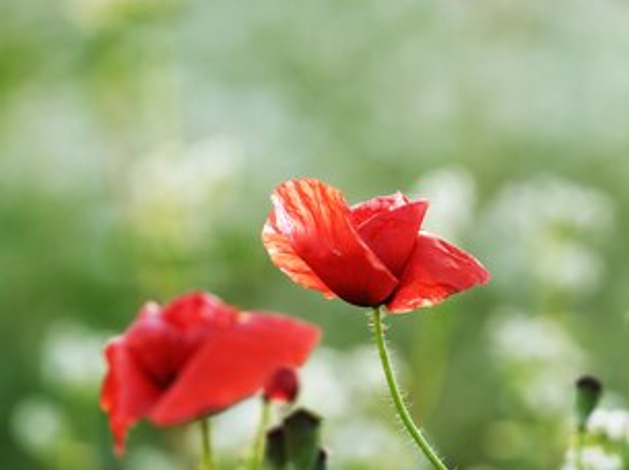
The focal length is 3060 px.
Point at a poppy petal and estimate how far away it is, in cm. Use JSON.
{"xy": [234, 365], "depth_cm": 71.8}
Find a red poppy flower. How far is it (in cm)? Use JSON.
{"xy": [363, 248], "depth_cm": 72.3}
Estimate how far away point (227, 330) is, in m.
0.726
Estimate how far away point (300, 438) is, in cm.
73.6
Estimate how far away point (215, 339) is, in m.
0.724
